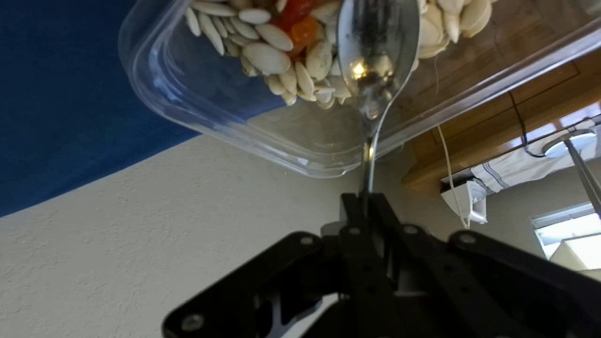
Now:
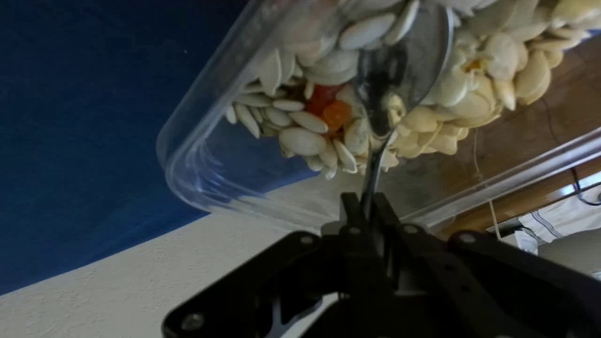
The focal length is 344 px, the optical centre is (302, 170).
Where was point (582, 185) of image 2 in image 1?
[529, 137]
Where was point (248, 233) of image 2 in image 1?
[213, 180]
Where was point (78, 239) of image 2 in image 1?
[30, 173]
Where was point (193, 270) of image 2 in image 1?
[157, 215]
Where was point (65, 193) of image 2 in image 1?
[12, 121]
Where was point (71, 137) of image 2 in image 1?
[12, 56]
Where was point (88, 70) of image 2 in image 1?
out of view
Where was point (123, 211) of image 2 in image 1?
[77, 143]
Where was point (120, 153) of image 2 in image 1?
[69, 77]
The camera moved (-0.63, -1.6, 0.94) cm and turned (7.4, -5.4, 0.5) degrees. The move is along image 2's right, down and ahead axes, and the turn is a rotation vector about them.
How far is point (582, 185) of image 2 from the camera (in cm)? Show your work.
Same point in image 1: (529, 137)
Lens distortion: small
With the camera's turn undone = (529, 137) rotated by (-7.4, 5.4, -0.5) degrees = (577, 179)
Disparity in y = 179 - 185 = -6 px, too small to triangulate
Depth by eye ≈ 99.7 cm
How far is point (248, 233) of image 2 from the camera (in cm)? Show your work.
Same point in image 1: (213, 180)
Lens distortion: small
With the camera's turn undone = (213, 180) rotated by (-7.4, 5.4, -0.5) degrees = (246, 225)
Disparity in y = 225 - 233 = -8 px, too small to triangulate
Depth by eye ≈ 72.8 cm
